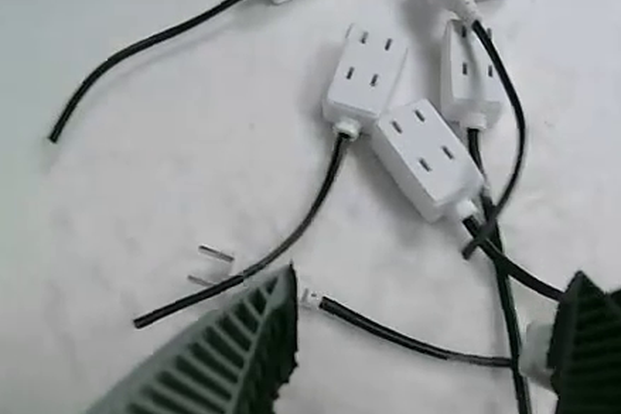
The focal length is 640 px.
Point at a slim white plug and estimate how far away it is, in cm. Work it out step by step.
Pixel: (470, 85)
Edge pixels: (442, 74), (495, 74)
Apparent size = 495 - 442 = 53 px
Actual size ≈ 2.4 cm
Distance from the camera = focal length × actual size / apparent size = 640 × 2.4 / 53 = 29.0 cm
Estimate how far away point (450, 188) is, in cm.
25.2
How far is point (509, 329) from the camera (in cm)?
23.7
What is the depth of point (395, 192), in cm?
26.0
